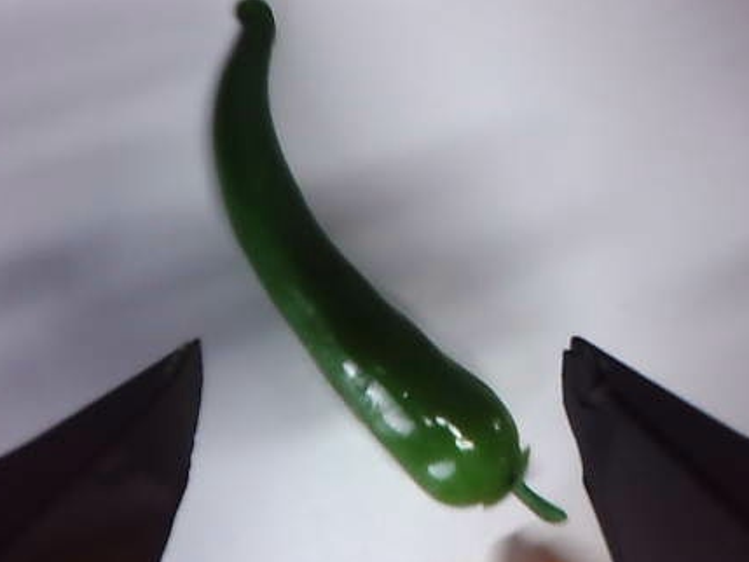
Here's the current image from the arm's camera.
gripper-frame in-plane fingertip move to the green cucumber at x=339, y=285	1.2 centimetres left; 2.4 centimetres down
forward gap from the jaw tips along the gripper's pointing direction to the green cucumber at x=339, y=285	7.9 centimetres
